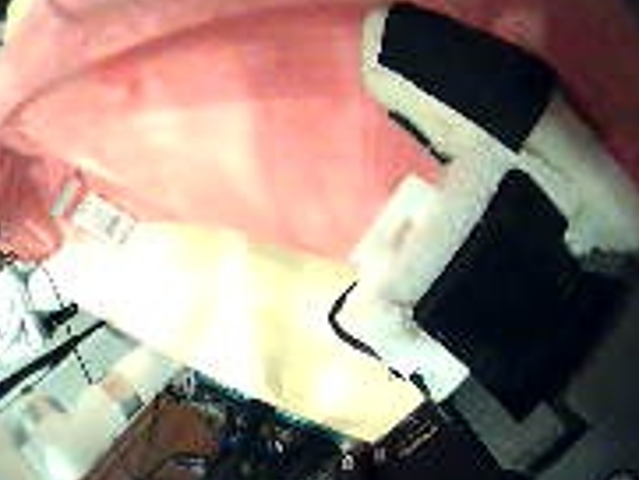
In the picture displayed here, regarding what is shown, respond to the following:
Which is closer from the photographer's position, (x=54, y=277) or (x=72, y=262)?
(x=72, y=262)

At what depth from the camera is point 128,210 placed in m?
0.263

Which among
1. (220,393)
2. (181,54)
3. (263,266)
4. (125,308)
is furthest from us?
(220,393)

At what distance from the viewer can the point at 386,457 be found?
0.305 meters

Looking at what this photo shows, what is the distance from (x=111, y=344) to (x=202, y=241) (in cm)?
225.7

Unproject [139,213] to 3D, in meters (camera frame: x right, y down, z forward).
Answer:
(-0.200, -0.038, 0.261)

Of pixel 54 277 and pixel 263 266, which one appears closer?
pixel 263 266

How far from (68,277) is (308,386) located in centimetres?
55.6

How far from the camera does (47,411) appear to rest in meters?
0.213

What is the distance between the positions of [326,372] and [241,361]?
0.118 m

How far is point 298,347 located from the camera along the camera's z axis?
27.2cm

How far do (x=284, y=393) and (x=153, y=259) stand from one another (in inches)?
9.74

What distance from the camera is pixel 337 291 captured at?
23.5cm

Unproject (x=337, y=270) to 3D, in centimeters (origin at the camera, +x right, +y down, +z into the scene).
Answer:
(1.5, 2.5, 22.8)

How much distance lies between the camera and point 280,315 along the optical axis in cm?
26.4

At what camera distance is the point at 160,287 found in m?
0.313

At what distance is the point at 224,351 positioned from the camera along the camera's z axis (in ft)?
1.036

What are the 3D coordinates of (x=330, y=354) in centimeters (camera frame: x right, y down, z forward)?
(1.4, 11.8, 26.2)

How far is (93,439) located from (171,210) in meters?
0.376

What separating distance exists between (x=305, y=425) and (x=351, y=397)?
19.9 cm

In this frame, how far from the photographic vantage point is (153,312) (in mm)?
339

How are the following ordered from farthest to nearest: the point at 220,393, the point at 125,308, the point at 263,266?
the point at 220,393, the point at 125,308, the point at 263,266
